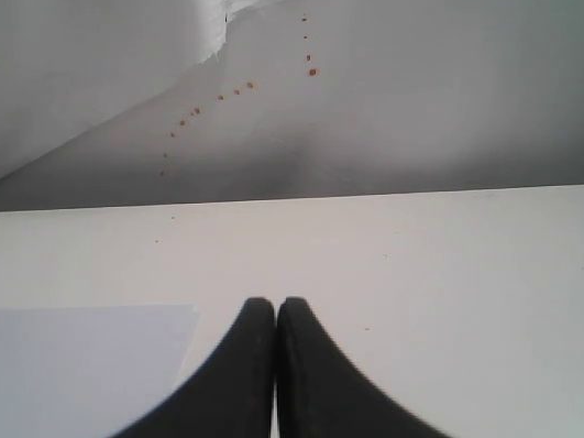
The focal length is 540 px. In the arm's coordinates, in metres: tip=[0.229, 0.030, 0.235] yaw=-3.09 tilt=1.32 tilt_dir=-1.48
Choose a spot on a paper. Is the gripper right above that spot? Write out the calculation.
Paper: at (22, 389)
Going straight down, the gripper lands: below the picture
Offset right in the picture: about -0.244 m
Offset up in the picture: about 0.220 m
Picture right, in the arm's axes = (cos(yaw), sin(yaw)) = (cos(-3.09), sin(-3.09)) = (-0.999, -0.052)
Picture up, in the arm's axes = (-sin(yaw), cos(yaw)) = (0.052, -0.999)
Move = offset right * picture right + offset up * picture up = -0.244 * (-0.999, -0.052) + 0.220 * (0.052, -0.999) = (0.255, -0.207) m
Target = tip + move = (0.229, 0.030) + (0.255, -0.207) = (0.484, -0.177) m
Length of the move = sqrt(0.255^2 + (-0.207)^2) = 0.328 m
Lined up (within 0.02 m)? 0.328 >= 0.02, so no
